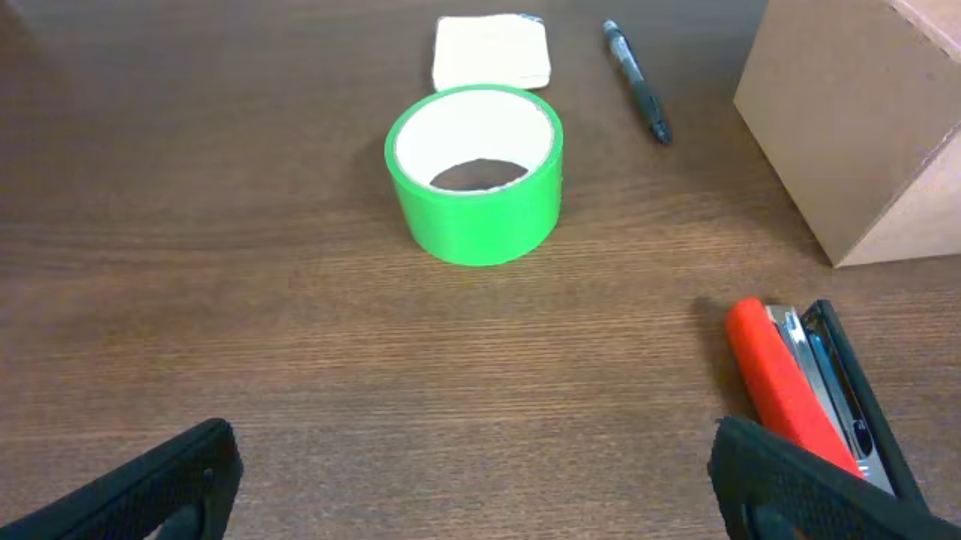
Prompt: Find: distance between gripper tips and the pen at pixel (619, 44). I need it in mm. No need to be exact. Write numbers in words.
Response: Three hundred thirty-five millimetres.

